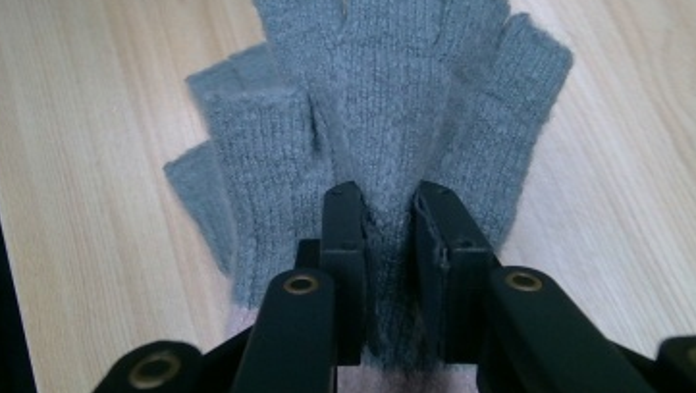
(1) When you look at this photo, can you tell me which of the two, pixel (47, 39) or pixel (509, 378), is positioned farther away from the camera that took it? Format: JSON
Solution: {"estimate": "pixel (47, 39)"}
(2) Is it pixel (423, 210) or the worktop at (68, 195) that's closer to the camera? Format: JSON
Solution: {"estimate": "pixel (423, 210)"}
(3) Work out how far pixel (27, 54) is from the camera's viewpoint. In centimeters, please. Round it. Format: JSON
Solution: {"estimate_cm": 22}
(4) I want to know how far pixel (313, 120) is from the camera. In centimeters, please. Round it. Format: JSON
Solution: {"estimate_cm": 11}
